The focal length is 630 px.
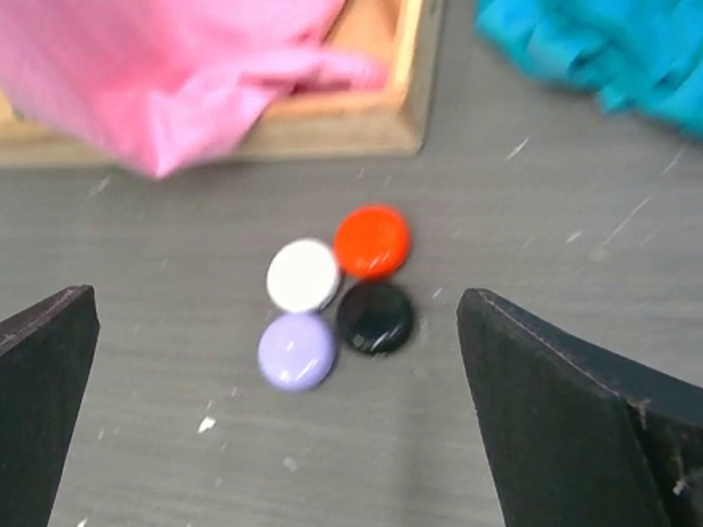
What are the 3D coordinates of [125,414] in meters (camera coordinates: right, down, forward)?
(-0.157, 0.104, 0.427)

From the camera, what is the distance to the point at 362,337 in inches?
15.12

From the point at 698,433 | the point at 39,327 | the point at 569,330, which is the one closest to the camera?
the point at 698,433

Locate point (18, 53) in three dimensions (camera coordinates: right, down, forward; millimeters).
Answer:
(-180, -113, 317)

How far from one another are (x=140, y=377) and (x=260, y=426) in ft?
0.333

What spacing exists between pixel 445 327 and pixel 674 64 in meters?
0.204

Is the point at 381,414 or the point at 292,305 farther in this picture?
the point at 292,305

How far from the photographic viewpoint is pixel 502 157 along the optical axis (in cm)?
42.5

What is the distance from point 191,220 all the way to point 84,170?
13.6cm

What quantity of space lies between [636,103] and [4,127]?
49.1cm

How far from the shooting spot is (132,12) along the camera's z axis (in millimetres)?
427

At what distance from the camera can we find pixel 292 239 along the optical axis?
0.445 meters

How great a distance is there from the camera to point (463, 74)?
1.511 ft

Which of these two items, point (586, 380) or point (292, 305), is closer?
point (586, 380)

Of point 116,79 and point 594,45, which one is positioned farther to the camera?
point 116,79

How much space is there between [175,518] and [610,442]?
1.187ft

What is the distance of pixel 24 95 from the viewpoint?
332 mm

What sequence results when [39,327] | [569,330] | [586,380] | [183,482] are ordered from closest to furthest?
[586,380] → [39,327] → [569,330] → [183,482]

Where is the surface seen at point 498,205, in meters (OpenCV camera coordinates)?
(0.093, -0.037, 0.412)

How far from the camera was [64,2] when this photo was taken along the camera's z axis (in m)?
0.373

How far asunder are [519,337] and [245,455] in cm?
31.1

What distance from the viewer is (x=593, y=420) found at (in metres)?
0.090

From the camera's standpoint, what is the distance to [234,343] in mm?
425
